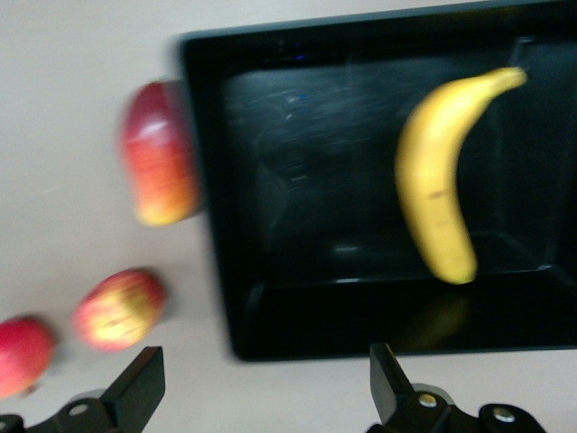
**Question:** Sideways distance, fingertips to the banana at pixel (437, 126) (cm)? Just the number. Positive means right.
**Answer:** 12.6

**Question:** Give the along-axis distance from the fingertip plane to the banana at pixel (437, 126). (Unit: cm) Just the number.
**Answer:** 12.2

**Question:** How far do I need to slide sideways to line up with the box at pixel (301, 105) (cm)? Just the number. Count right as positive.
**Answer:** 1.9

**Question:** In the approach direction, what's the distance between the fingertips and the apple at pixel (117, 315) (cm)? Just the number.
**Answer:** 15.0

**Question:** Side of the apple at pixel (117, 315) with respect to the end effector: left or right?
**Answer:** left

